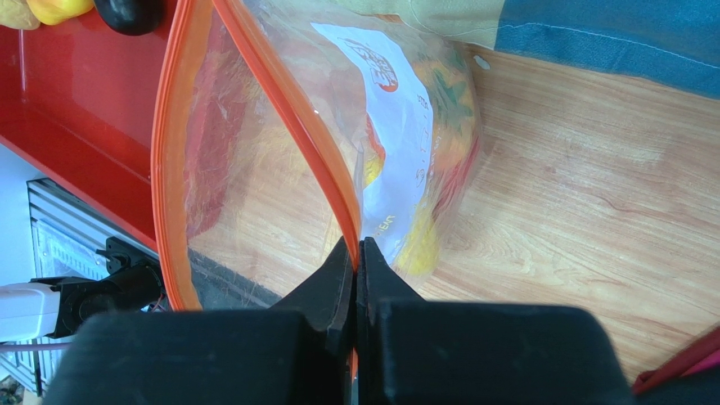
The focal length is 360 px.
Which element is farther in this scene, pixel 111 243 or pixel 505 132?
pixel 111 243

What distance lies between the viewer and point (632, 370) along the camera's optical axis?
32.5 cm

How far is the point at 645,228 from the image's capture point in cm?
29.2

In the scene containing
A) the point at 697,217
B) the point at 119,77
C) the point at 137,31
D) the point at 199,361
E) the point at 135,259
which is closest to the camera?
the point at 199,361

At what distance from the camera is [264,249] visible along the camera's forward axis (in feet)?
1.510

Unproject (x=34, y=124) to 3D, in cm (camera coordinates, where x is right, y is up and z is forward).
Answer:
(-47.4, 11.4, 53.0)

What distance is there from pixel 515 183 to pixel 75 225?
68.6 cm

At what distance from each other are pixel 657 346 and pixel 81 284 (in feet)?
1.997

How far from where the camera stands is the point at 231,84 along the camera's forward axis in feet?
1.306

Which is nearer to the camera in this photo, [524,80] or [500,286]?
[524,80]

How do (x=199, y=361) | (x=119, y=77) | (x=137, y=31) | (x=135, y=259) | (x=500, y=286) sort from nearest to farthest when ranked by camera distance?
(x=199, y=361), (x=500, y=286), (x=137, y=31), (x=119, y=77), (x=135, y=259)

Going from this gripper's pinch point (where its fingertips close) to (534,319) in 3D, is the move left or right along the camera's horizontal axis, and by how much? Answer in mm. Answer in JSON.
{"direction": "right", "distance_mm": 17}

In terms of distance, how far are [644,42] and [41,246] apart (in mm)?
902

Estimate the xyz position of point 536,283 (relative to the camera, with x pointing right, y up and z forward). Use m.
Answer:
(0.170, -0.077, 0.338)

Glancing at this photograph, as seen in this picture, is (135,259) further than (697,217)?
Yes

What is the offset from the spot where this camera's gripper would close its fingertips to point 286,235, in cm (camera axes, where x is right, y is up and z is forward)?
(-8.3, -2.5, 29.1)

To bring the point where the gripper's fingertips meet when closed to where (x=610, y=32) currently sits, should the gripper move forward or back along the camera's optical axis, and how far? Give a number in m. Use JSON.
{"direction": "forward", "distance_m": 0.051}

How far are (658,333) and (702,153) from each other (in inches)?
6.14

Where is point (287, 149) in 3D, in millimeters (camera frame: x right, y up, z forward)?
(-76, 58, 406)

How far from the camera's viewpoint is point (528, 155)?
1.021 ft

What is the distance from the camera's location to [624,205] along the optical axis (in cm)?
29.4

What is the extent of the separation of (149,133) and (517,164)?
45.4 cm

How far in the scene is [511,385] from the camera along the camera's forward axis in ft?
0.097

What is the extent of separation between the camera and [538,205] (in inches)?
12.57

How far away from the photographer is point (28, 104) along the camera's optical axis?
56.5 cm

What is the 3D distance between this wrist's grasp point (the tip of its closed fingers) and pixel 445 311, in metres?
0.116

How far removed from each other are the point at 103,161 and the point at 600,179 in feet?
1.953
